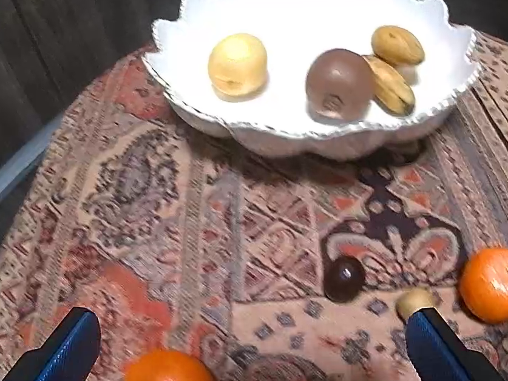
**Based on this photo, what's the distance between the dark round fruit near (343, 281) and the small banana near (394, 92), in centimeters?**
Roughly 16.2 cm

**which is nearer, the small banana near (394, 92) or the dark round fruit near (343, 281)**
The dark round fruit

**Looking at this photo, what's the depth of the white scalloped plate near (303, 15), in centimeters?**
Roughly 37.3 cm

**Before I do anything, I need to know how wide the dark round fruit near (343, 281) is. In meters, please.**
Roughly 0.024 m

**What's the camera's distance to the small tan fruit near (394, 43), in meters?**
Roughly 0.288 m

